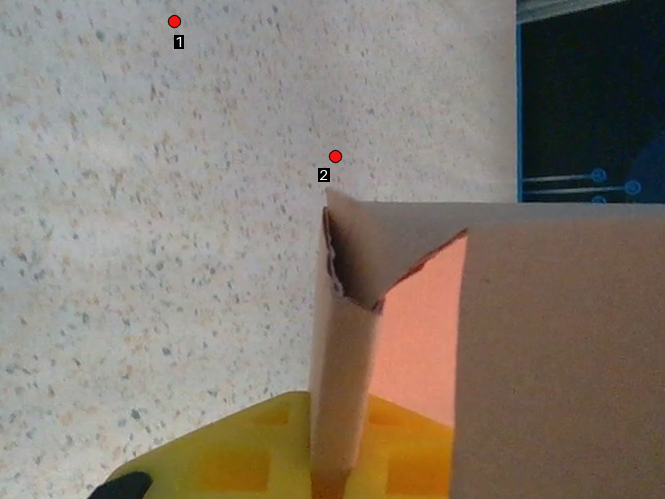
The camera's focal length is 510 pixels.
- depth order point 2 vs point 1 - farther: point 2
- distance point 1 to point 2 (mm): 131
